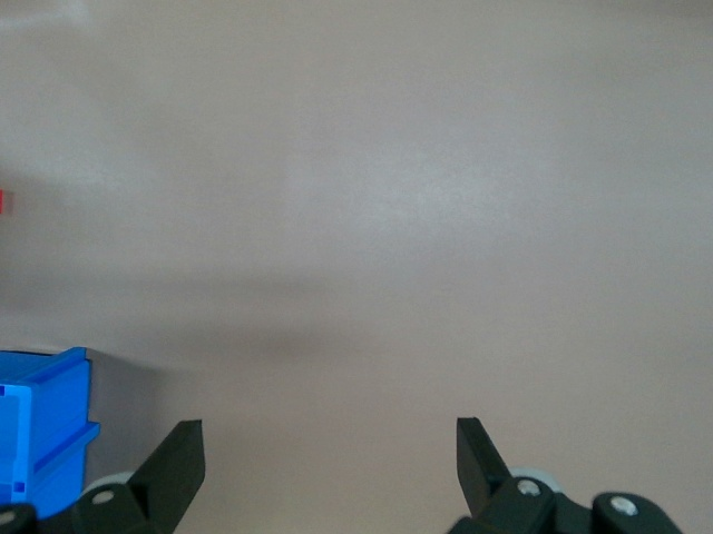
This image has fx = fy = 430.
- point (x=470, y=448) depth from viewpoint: 0.128 metres
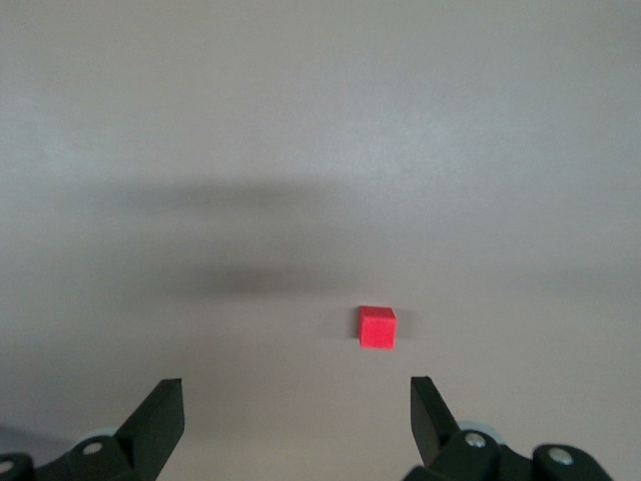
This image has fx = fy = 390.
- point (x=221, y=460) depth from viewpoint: 0.476 metres
